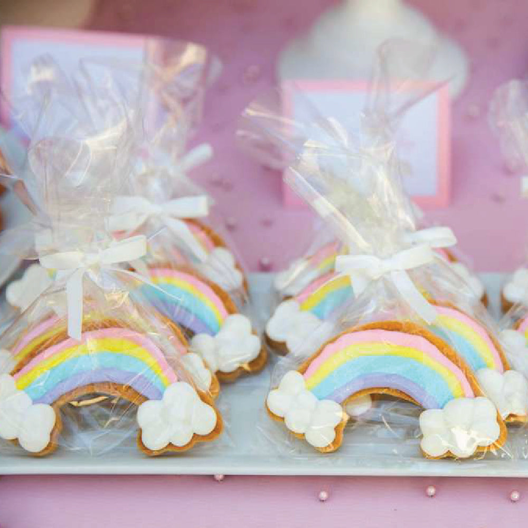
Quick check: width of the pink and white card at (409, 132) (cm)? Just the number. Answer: 9.3
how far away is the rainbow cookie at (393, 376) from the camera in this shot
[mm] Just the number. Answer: 530
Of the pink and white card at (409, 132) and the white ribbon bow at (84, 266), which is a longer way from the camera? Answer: pink and white card
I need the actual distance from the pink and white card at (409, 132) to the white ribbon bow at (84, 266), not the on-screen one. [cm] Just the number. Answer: 21.4
